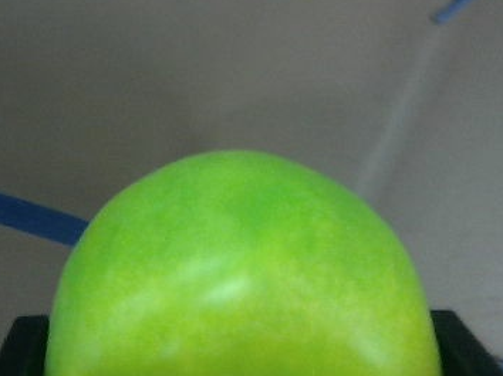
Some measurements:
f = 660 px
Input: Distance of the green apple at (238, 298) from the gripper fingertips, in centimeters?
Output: 3.4 centimeters
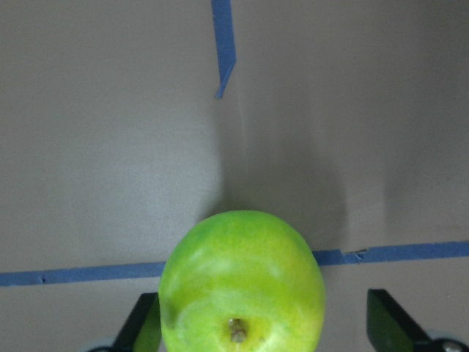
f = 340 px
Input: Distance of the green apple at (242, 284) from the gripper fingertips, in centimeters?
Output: 2.6 centimeters
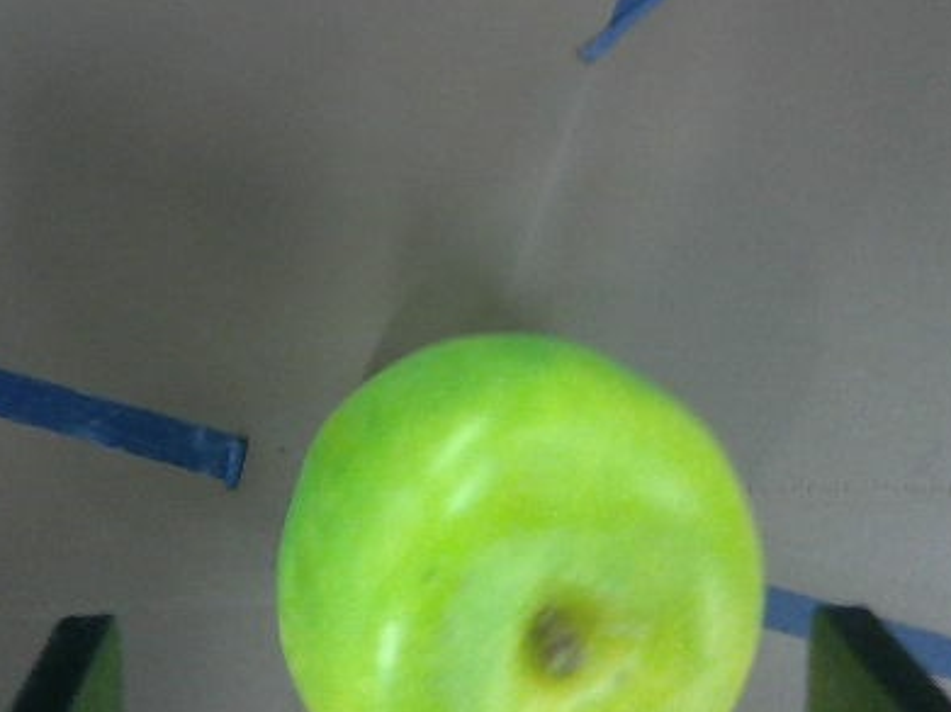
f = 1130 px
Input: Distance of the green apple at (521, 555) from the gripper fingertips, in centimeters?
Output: 2.0 centimeters
